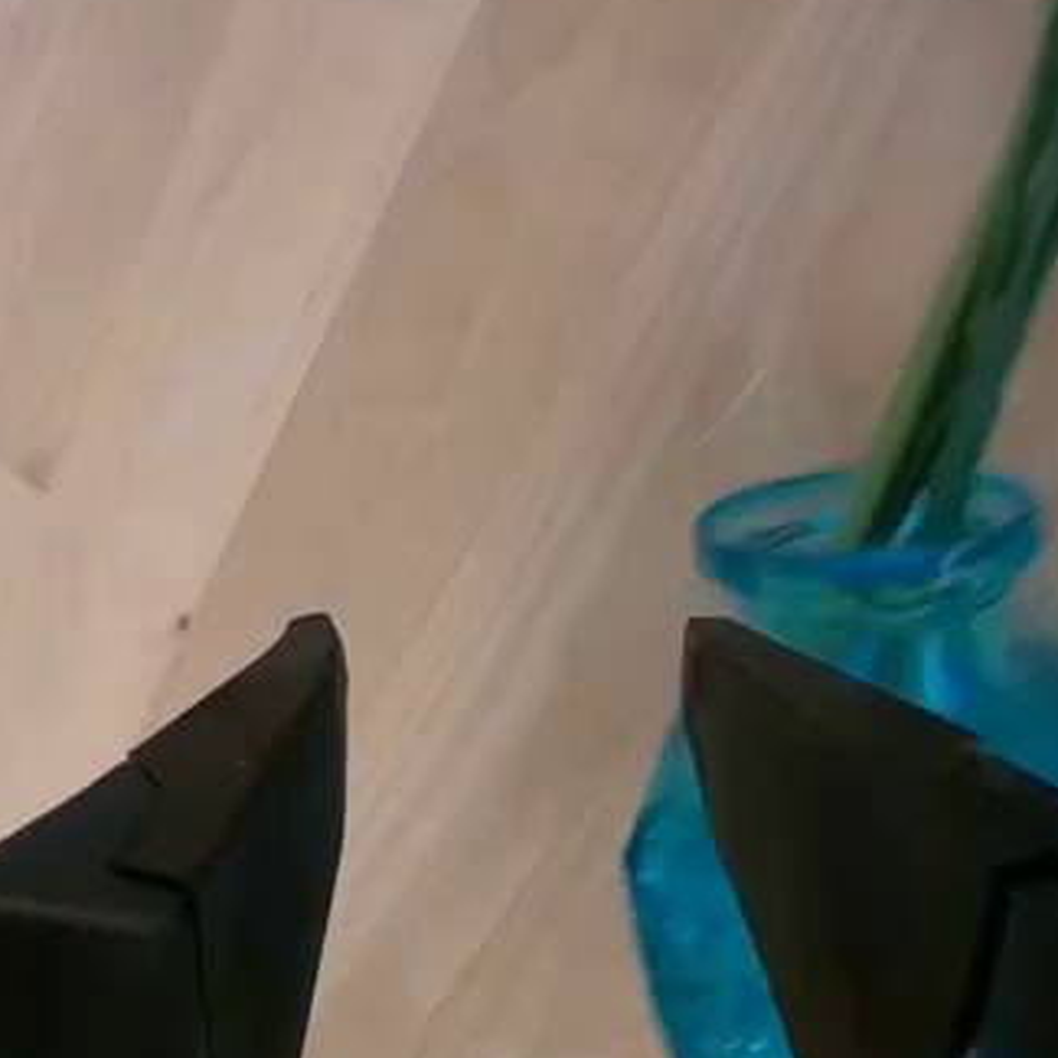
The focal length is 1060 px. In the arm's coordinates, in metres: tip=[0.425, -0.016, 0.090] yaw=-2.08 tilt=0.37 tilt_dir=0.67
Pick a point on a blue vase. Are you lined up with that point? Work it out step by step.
Blue vase: at (906, 612)
Where the gripper would land: (642, 499)
Error right in the picture ≈ 0.046 m
Error up in the picture ≈ -0.014 m
Picture right, in the arm's axes = (cos(yaw), sin(yaw)) = (cos(-2.08), sin(-2.08)) = (-0.487, -0.873)
Picture up, in the arm's axes = (-sin(yaw), cos(yaw)) = (0.873, -0.487)
Move = error right · picture right + error up · picture up = 0.046 · (-0.487, -0.873) + (-0.014) · (0.873, -0.487) = (-0.035, -0.033) m
Target = tip + move = (0.425, -0.016) + (-0.035, -0.033) = (0.390, -0.049) m
Distance to move = √((-0.035)² + (-0.033)²) = 0.048 m
Lined up (within 0.02 m)? 0.048 ≥ 0.02, so no
